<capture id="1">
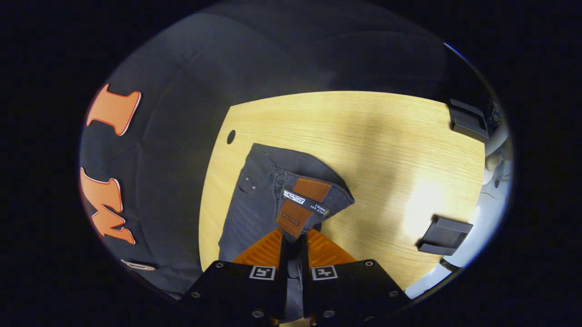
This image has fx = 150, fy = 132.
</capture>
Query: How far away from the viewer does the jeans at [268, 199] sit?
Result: 0.270 meters.
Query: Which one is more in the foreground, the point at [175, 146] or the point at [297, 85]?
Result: The point at [175, 146].
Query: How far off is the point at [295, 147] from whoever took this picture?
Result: 0.263 meters.
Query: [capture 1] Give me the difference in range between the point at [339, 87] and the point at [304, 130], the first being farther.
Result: 0.385 meters.
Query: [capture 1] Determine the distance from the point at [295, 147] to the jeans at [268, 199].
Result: 0.123 meters.
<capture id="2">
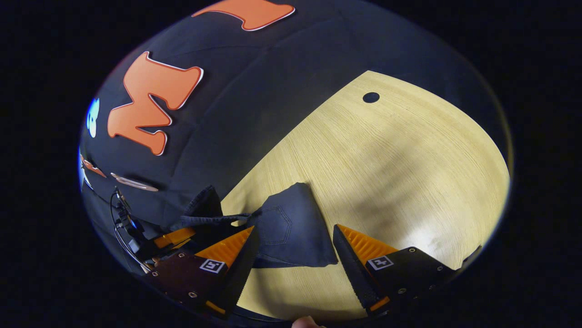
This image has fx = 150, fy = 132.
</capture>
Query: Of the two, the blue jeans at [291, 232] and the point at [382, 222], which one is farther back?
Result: The blue jeans at [291, 232].
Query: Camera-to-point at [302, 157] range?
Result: 0.443 meters.
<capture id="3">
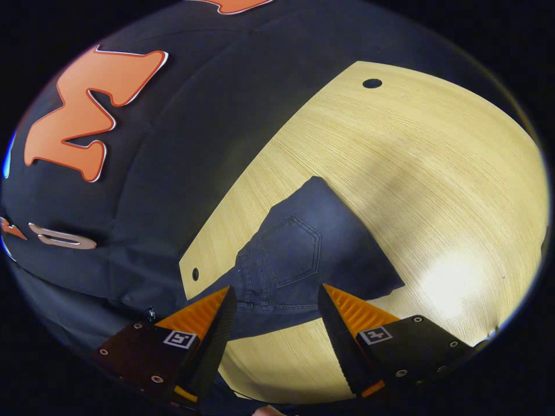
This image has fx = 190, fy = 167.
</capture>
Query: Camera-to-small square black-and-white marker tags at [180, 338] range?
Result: 0.058 meters.
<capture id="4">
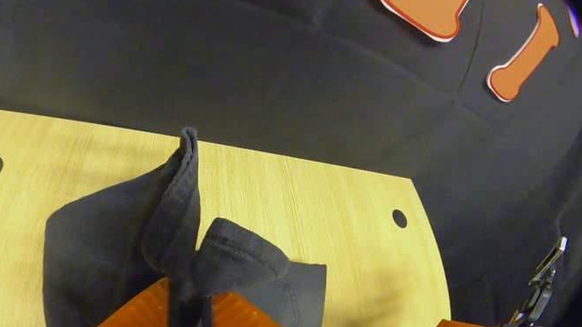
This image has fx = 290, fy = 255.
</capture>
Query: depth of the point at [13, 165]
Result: 0.277 meters.
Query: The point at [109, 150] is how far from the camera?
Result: 0.392 meters.
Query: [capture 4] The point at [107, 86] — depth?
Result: 0.330 meters.
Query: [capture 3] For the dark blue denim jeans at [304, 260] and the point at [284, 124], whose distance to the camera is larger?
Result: The point at [284, 124].
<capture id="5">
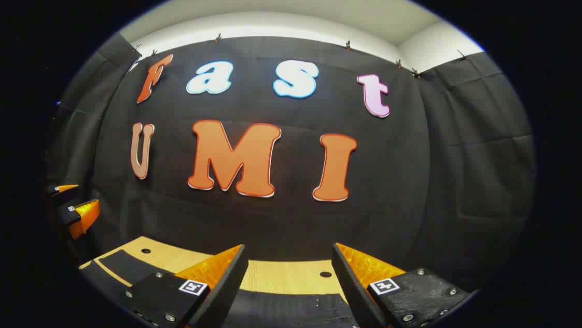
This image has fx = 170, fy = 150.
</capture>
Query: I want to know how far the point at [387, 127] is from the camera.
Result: 0.721 meters.
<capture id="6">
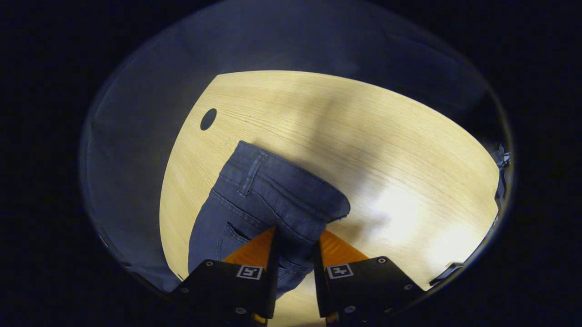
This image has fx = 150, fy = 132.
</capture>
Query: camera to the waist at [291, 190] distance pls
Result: 0.140 meters.
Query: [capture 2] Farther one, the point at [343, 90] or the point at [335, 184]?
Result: The point at [343, 90].
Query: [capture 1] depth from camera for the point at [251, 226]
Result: 0.285 meters.
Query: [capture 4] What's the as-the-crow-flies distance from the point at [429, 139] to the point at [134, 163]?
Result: 0.680 meters.
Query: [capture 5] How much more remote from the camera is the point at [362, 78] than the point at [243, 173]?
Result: 0.100 meters.
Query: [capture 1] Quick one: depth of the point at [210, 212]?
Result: 0.450 meters.
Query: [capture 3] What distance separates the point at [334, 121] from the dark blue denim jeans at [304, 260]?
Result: 0.346 meters.
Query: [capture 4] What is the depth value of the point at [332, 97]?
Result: 0.447 meters.
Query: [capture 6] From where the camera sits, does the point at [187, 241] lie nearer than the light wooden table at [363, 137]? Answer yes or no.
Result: No.
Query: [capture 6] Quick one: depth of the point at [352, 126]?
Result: 0.144 meters.
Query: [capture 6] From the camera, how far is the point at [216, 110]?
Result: 0.247 meters.
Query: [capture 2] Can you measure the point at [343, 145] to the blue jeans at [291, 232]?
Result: 0.273 meters.
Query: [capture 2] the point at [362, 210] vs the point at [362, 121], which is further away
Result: The point at [362, 121].
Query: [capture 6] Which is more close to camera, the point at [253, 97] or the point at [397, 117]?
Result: The point at [397, 117].
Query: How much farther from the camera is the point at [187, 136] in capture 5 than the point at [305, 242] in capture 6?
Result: 0.490 meters.
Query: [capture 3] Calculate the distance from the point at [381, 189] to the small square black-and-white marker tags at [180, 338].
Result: 0.316 meters.
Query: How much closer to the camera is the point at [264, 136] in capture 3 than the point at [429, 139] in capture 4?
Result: 0.182 meters.
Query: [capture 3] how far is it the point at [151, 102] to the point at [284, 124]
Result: 0.364 meters.
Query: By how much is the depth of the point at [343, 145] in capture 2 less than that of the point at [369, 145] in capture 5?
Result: 0.352 meters.
